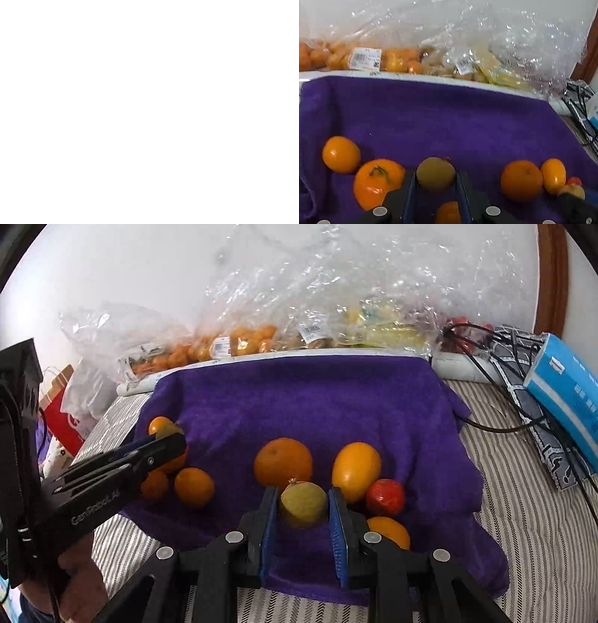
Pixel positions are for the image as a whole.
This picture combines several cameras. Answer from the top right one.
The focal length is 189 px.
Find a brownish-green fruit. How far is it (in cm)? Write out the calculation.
Pixel: (435, 174)
Endpoints: (416, 174), (455, 174)
Apparent size = 455 - 416 = 39 px
Physical size: about 2.4 cm
Depth = focal length * physical size / apparent size = 189 * 2.4 / 39 = 11.6 cm
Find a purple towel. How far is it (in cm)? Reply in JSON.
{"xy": [438, 117], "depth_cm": 23.1}
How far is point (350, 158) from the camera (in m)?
0.141
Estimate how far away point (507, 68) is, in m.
0.288
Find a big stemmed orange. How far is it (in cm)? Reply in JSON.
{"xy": [377, 181], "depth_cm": 11.7}
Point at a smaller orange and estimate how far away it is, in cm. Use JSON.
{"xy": [448, 219], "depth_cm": 11.7}
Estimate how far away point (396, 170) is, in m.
0.127
